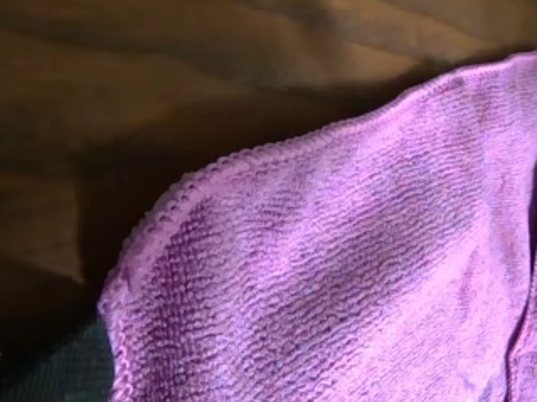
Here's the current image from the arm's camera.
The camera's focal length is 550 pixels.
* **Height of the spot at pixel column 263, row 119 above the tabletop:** 0 centimeters.
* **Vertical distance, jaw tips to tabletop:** 4 centimeters.
